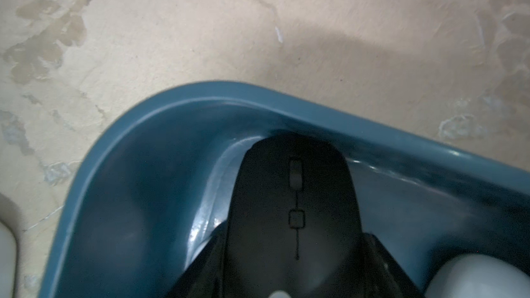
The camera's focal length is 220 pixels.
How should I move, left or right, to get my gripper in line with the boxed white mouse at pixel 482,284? Right, no doubt.
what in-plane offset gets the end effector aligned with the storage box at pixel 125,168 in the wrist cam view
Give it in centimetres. Move 6.2 cm left and 4.1 cm up.
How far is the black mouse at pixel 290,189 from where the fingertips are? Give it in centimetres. Around 3.0 cm to the black mouse at pixel 290,189.
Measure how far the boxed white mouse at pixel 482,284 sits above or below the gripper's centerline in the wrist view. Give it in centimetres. Just 2.0 cm down.
